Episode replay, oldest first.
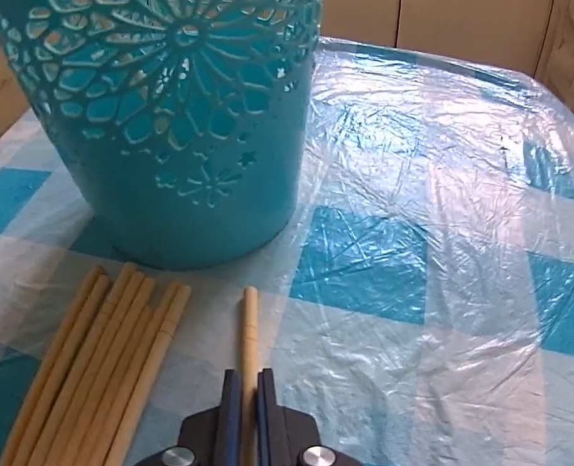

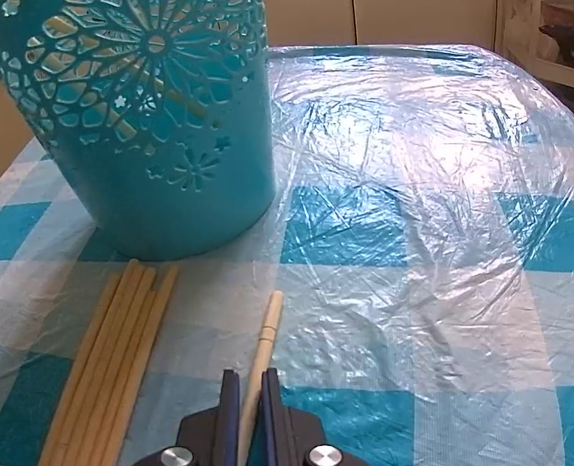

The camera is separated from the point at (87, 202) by 15.8 cm.
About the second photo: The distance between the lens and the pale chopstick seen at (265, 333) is 14.1 cm.
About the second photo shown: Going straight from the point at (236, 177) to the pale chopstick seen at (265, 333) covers 6.7 cm.
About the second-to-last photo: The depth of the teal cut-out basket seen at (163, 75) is 9.4 cm.
